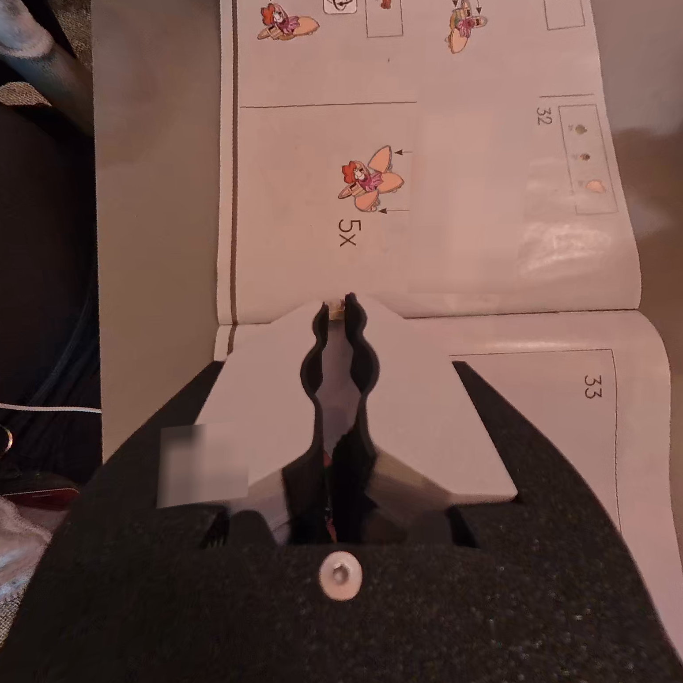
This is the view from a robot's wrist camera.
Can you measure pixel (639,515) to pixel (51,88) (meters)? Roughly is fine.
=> approximately 0.42m
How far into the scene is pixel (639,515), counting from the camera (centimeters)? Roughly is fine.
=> approximately 14cm
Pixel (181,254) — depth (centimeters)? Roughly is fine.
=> approximately 16cm
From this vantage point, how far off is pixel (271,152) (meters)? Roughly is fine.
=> approximately 0.16m
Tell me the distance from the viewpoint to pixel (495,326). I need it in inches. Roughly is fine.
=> approximately 6in
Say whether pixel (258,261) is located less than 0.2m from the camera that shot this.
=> yes
